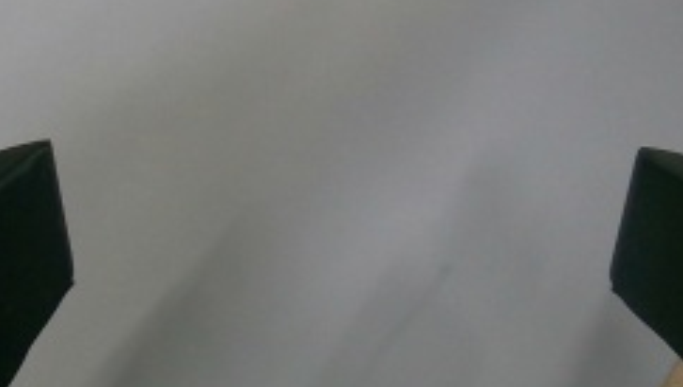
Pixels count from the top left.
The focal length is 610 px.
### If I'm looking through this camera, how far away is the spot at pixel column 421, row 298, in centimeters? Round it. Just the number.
13

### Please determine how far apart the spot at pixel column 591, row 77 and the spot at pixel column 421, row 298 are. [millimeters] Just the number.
73

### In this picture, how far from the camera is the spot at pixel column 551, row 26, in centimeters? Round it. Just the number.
16

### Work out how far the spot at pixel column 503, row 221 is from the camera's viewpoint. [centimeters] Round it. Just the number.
14

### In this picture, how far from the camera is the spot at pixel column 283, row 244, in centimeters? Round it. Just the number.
13

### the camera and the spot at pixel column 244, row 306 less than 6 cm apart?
no

